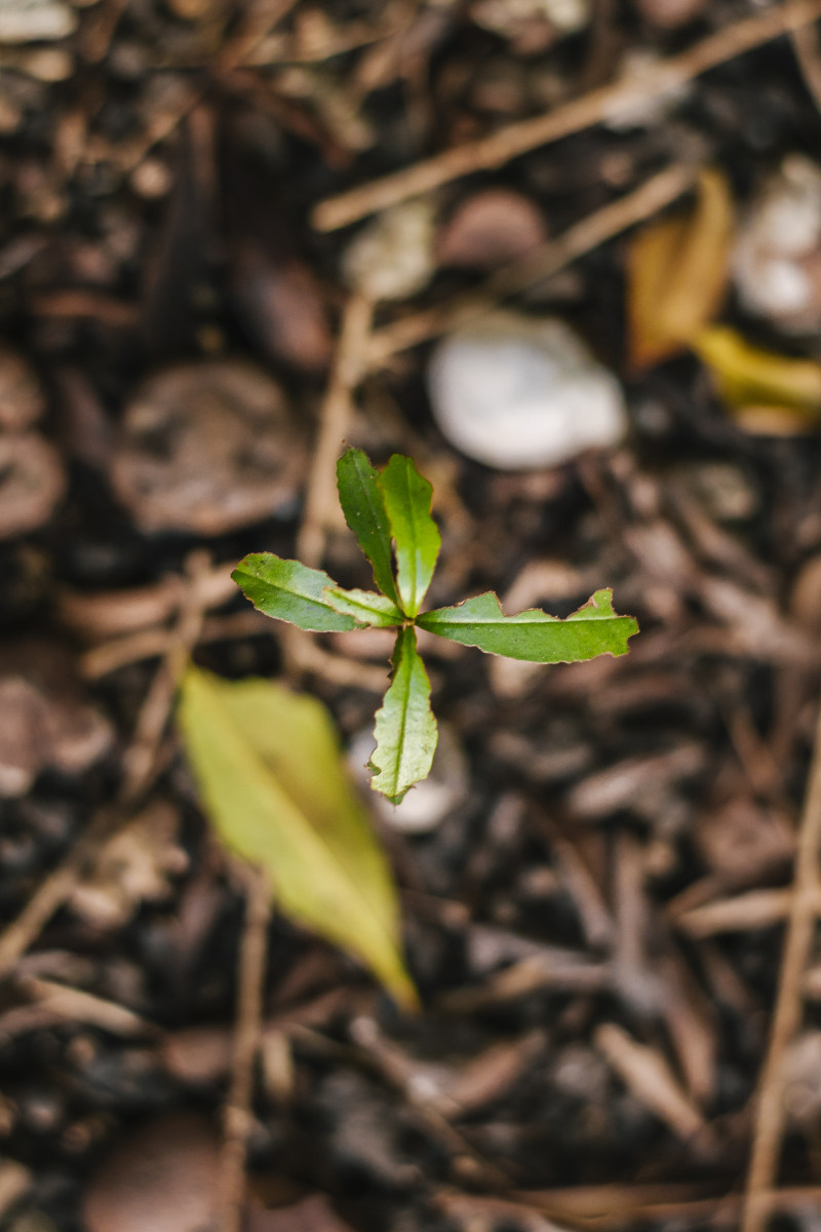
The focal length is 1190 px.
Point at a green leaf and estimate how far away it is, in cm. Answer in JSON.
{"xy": [295, 813], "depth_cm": 16.4}
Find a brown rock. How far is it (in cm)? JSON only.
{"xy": [208, 449], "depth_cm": 16.3}
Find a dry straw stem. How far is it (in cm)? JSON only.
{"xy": [533, 264], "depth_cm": 18.0}
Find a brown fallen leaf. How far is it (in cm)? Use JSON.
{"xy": [679, 275], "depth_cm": 17.6}
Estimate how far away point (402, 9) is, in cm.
17.7
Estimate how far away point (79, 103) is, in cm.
17.3
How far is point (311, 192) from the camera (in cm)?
17.9
